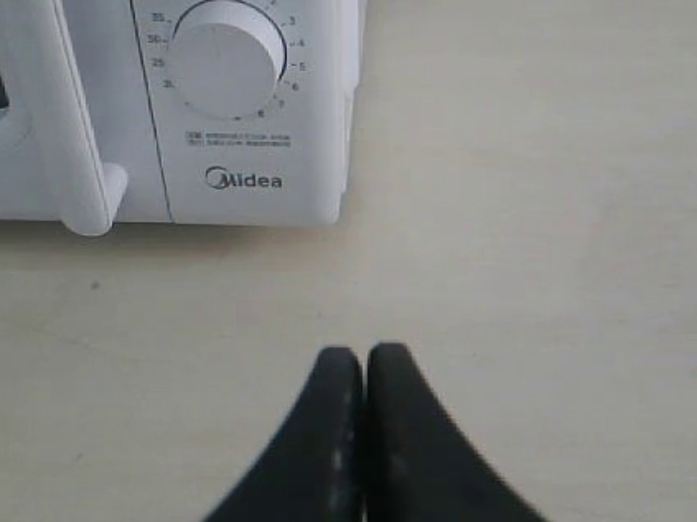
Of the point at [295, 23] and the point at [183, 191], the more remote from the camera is the point at [183, 191].
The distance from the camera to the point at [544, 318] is 36.7 cm.
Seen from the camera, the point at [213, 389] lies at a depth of 34.2 cm.
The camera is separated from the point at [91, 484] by 30.9 cm.
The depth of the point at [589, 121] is 49.6 cm.
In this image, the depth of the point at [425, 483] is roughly 8.2 cm.
